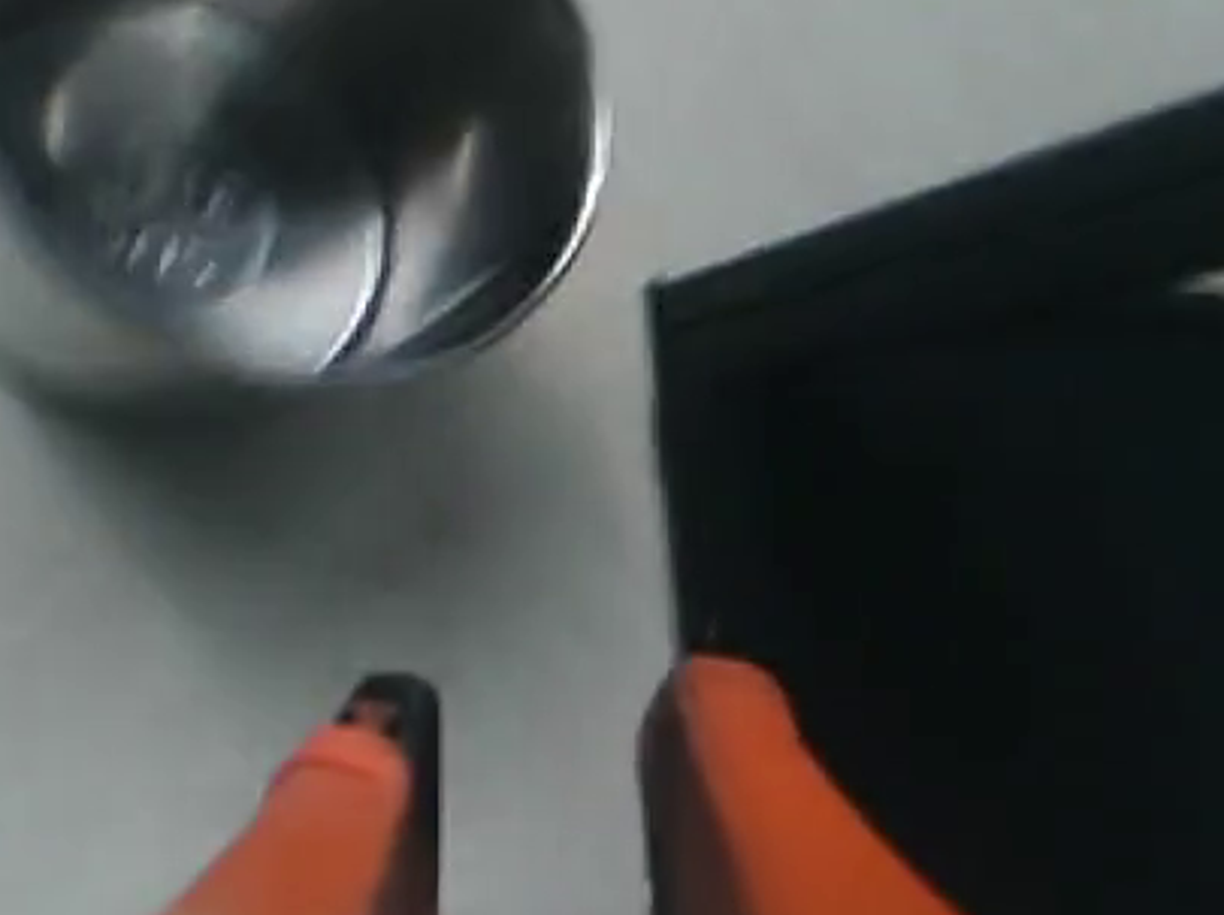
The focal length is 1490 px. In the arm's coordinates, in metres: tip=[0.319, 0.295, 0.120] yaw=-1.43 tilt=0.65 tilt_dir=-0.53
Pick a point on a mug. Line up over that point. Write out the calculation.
Mug: at (273, 67)
Going straight down, the gripper lands at: (195, 690)
Gap right in the picture ≈ 0.004 m
Gap up in the picture ≈ 0.098 m
Picture right, in the arm's axes = (cos(yaw), sin(yaw)) = (cos(-1.43), sin(-1.43)) = (0.140, -0.990)
Picture up, in the arm's axes = (-sin(yaw), cos(yaw)) = (0.990, 0.140)
Move = gap right × picture right + gap up × picture up = 0.004 × (0.140, -0.990) + 0.098 × (0.990, 0.140) = (0.098, 0.010) m
Target = tip + move = (0.319, 0.295) + (0.098, 0.010) = (0.417, 0.305) m
Distance to move = √(0.098² + 0.010²) = 0.099 m
Lined up before moving (within 0.02 m)? 0.099 ≥ 0.02, so no
